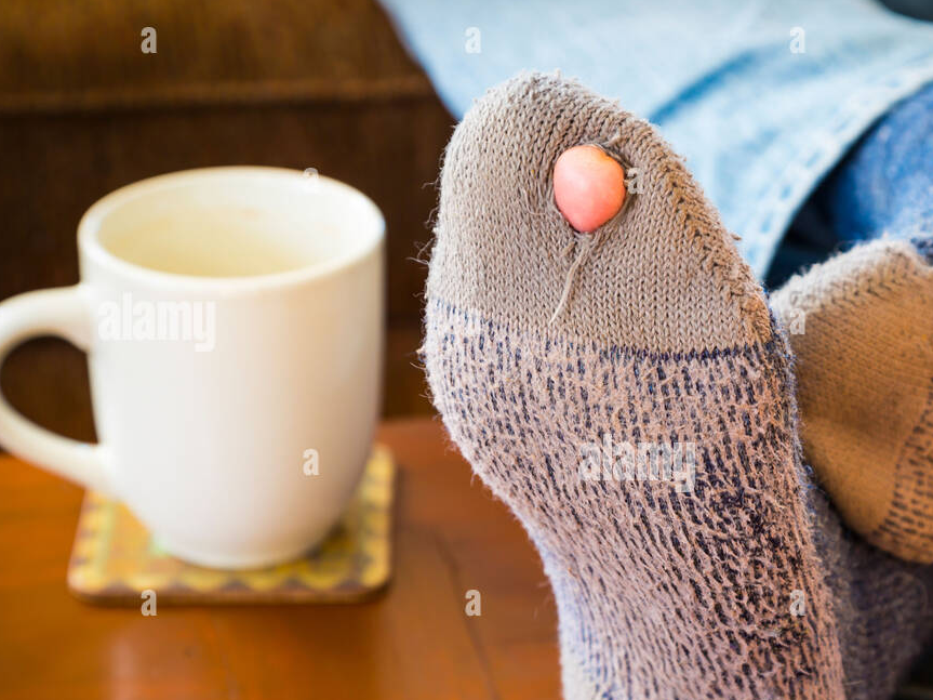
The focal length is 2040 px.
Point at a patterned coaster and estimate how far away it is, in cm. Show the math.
Pixel: (297, 581)
Opposite edges: (66, 572), (389, 544)
Span in the image = sqrt((389 - 66)^2 + (572 - 544)^2) = 324 px
True span ≈ 10.0 cm
Distance from the camera = focal length * true span / span in the image = 2040 * 10.0 / 324 = 63.0 cm
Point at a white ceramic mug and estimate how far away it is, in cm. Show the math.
Pixel: (211, 356)
Opposite edges: (131, 507), (312, 174)
Span in the image = sqrt((312 - 131)^2 + (507 - 174)^2) = 379 px
True span ≈ 11.3 cm
Distance from the camera = focal length * true span / span in the image = 2040 * 11.3 / 379 = 60.8 cm
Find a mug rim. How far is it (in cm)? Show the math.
Pixel: (223, 284)
Opposite edges: (76, 234), (385, 234)
Span in the image = 385 - 76 = 309 px
True span ≈ 8.9 cm
Distance from the camera = focal length * true span / span in the image = 2040 * 8.9 / 309 = 58.8 cm
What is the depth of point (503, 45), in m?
0.741
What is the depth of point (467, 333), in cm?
46.3
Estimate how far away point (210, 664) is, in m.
0.596
